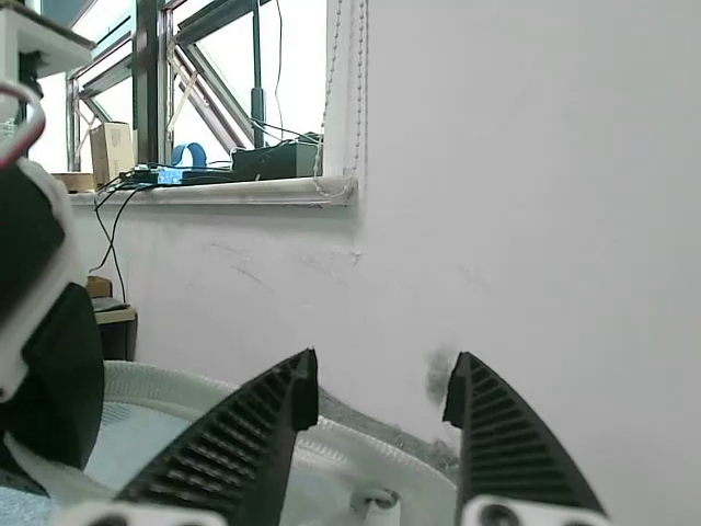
In the real scene, the spot at pixel column 309, row 333 and the spot at pixel column 655, row 490 are separated by 41.6 centimeters, point to point.
Between the spot at pixel column 309, row 333 and the spot at pixel column 570, row 288, the lens is nearest to the spot at pixel column 570, row 288.
The photo places the spot at pixel column 633, row 425 at a depth of 36.8 centimeters.
